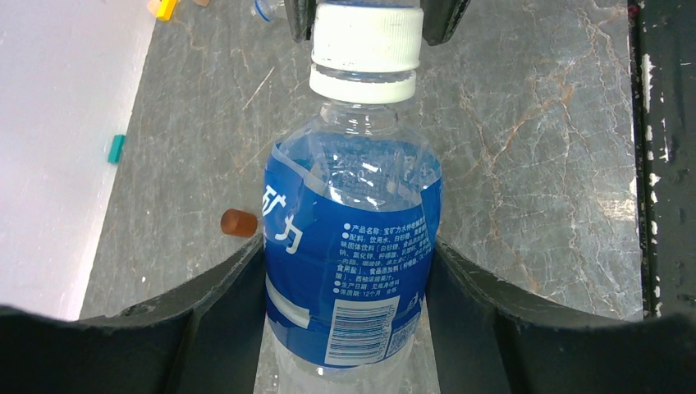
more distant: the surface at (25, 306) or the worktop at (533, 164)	surface at (25, 306)
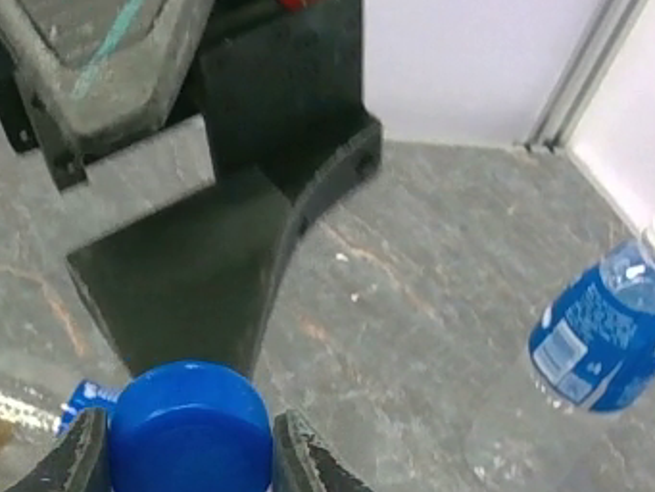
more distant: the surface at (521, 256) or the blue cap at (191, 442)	surface at (521, 256)
